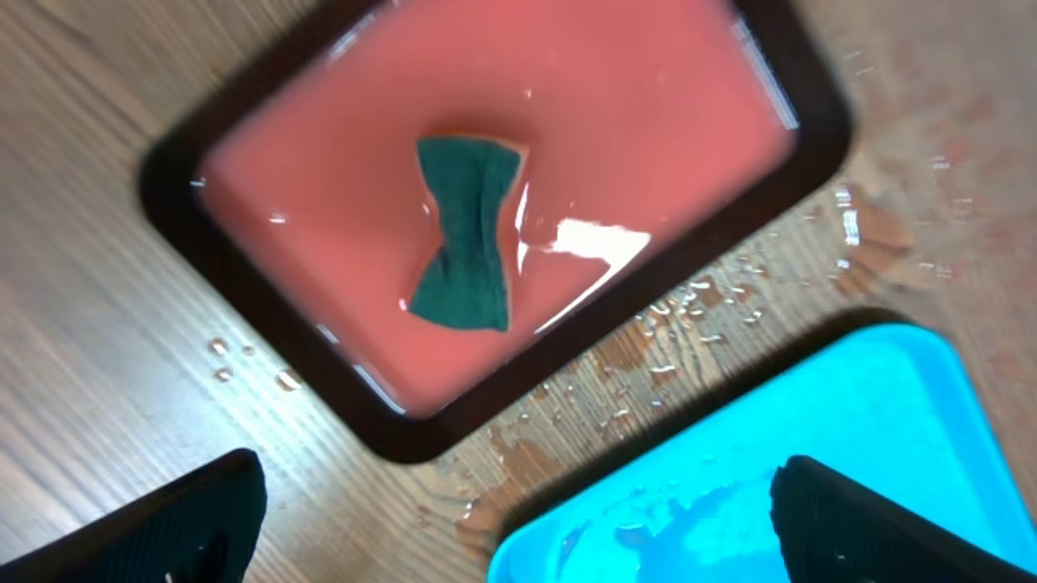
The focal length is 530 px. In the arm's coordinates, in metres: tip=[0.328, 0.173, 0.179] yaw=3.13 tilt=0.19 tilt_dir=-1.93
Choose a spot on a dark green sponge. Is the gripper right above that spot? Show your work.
Dark green sponge: at (467, 230)
Going straight down, the gripper lands at: (496, 274)
Offset right in the picture ≈ -0.013 m
Offset up in the picture ≈ 0.021 m
Picture right, in the arm's axes = (cos(yaw), sin(yaw)) = (cos(3.13), sin(3.13)) = (-1.000, 0.012)
Picture up, in the arm's axes = (-sin(yaw), cos(yaw)) = (-0.012, -1.000)
Move = offset right × picture right + offset up × picture up = -0.013 × (-1.000, 0.012) + 0.021 × (-0.012, -1.000) = (0.013, -0.021) m
New position = tip + move = (0.328, 0.173) + (0.013, -0.021) = (0.341, 0.152) m
Distance to move = √(0.013² + (-0.021)²) = 0.025 m
Lined up (within 0.02 m)? 0.025 ≥ 0.02, so no
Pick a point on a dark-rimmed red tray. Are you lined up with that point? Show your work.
Dark-rimmed red tray: at (648, 146)
Going straight down, the gripper lands at: (496, 274)
Offset right in the picture ≈ 0.074 m
Offset up in the picture ≈ 0.059 m
Picture right, in the arm's axes = (cos(yaw), sin(yaw)) = (cos(3.13), sin(3.13)) = (-1.000, 0.012)
Picture up, in the arm's axes = (-sin(yaw), cos(yaw)) = (-0.012, -1.000)
Move = offset right × picture right + offset up × picture up = 0.074 × (-1.000, 0.012) + 0.059 × (-0.012, -1.000) = (-0.075, -0.058) m
New position = tip + move = (0.328, 0.173) + (-0.075, -0.058) = (0.253, 0.115) m
Distance to move = √((-0.075)² + (-0.058)²) = 0.095 m
Lined up (within 0.02 m)? 0.095 ≥ 0.02, so no
